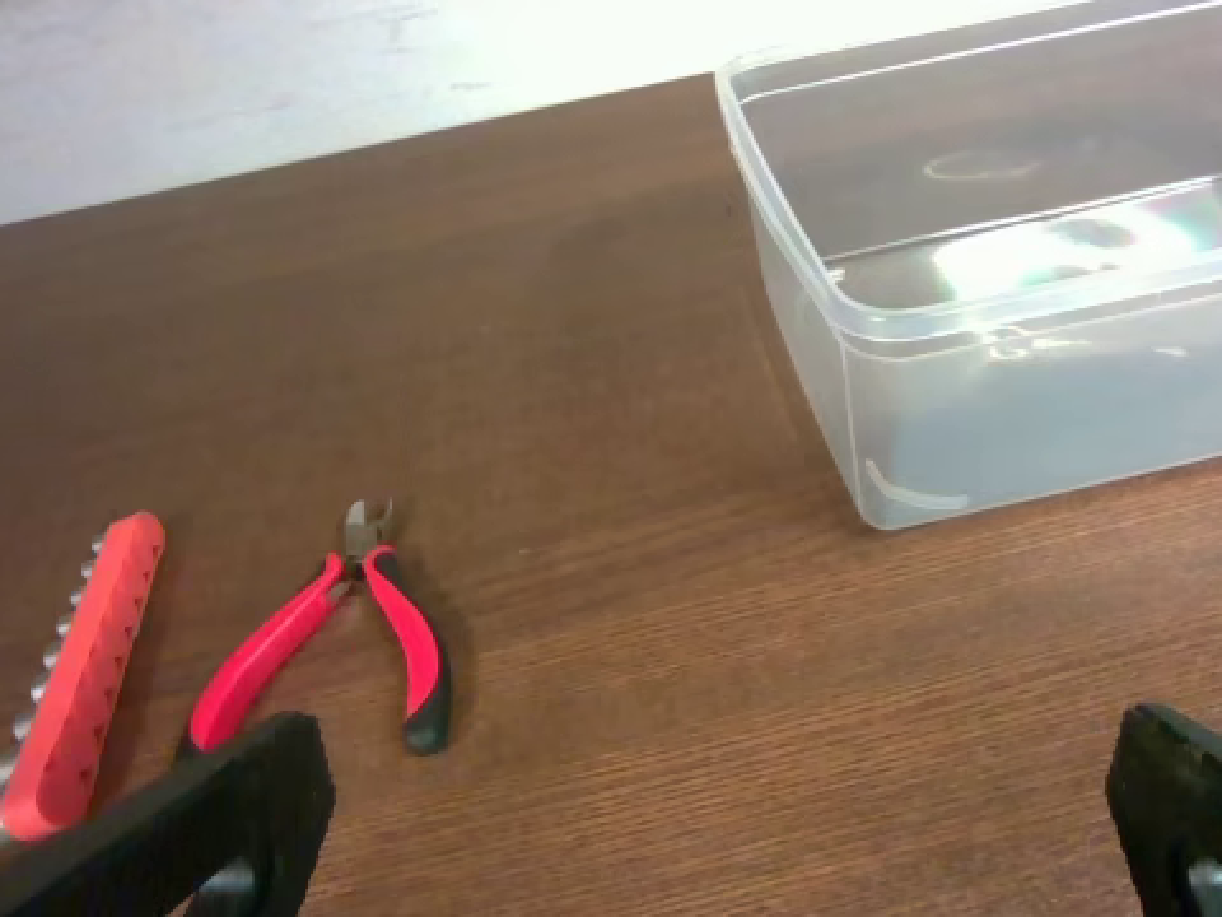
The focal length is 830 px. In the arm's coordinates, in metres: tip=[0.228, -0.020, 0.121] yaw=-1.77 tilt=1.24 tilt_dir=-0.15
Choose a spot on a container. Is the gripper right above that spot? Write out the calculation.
Container: at (1144, 220)
Going straight down, the gripper lands: below the picture
Offset right in the picture ≈ 0.181 m
Offset up in the picture ≈ 0.310 m
Picture right, in the arm's axes = (cos(yaw), sin(yaw)) = (cos(-1.77), sin(-1.77)) = (-0.198, -0.980)
Picture up, in the arm's axes = (-sin(yaw), cos(yaw)) = (0.980, -0.198)
Move = offset right · picture right + offset up · picture up = 0.181 · (-0.198, -0.980) + 0.310 · (0.980, -0.198) = (0.268, -0.239) m
Target = tip + move = (0.228, -0.020) + (0.268, -0.239) = (0.496, -0.259) m
Length of the move = √(0.268² + (-0.239)²) = 0.359 m
Lined up (within 0.02 m)? 0.359 ≥ 0.02, so no
